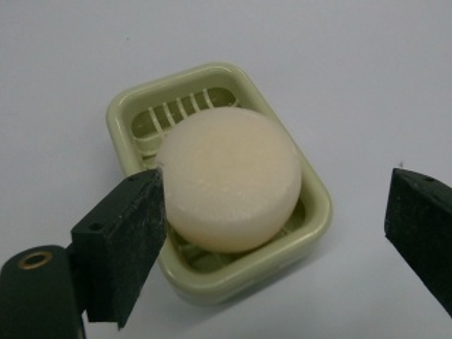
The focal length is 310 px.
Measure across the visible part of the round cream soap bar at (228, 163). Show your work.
Physical size ≈ 7.2 cm
Edges: (218, 108), (245, 251)
Size in pixels = √((245 − 218)² + (251 − 108)²) = 146 px
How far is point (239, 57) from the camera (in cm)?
23.7
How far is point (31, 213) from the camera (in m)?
0.170
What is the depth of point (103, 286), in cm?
6.7
